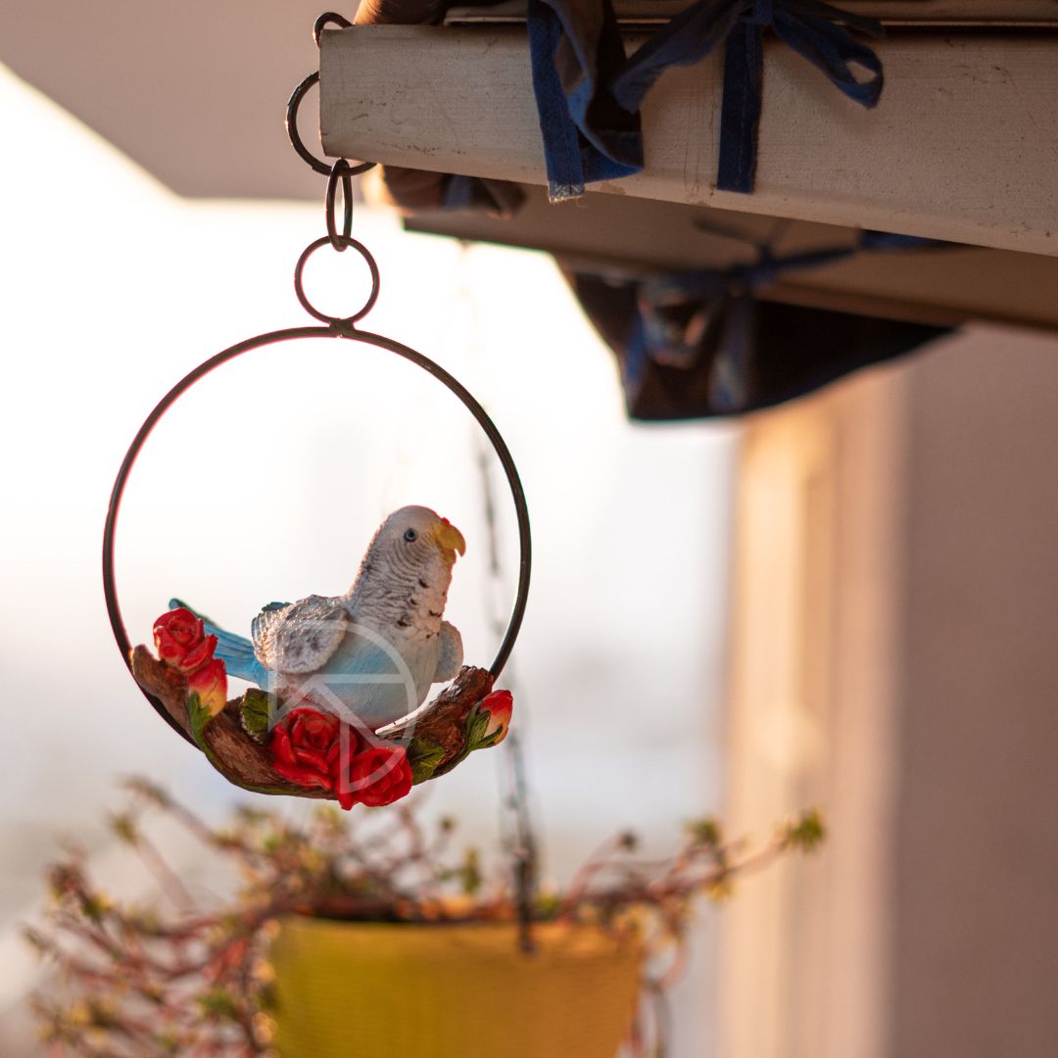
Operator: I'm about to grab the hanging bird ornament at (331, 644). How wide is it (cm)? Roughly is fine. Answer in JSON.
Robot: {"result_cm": 15}
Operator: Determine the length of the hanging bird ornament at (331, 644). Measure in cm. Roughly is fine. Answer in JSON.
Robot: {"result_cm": 29}
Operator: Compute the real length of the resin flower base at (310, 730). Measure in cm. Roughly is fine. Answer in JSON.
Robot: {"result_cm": 13}
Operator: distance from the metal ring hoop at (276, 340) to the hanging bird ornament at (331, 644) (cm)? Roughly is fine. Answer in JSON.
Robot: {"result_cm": 11}
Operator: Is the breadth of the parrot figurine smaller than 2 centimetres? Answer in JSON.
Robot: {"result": false}
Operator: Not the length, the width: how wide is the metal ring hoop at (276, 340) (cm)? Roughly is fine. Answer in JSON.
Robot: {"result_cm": 16}
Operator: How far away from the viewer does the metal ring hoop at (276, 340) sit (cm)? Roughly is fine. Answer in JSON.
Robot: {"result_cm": 70}
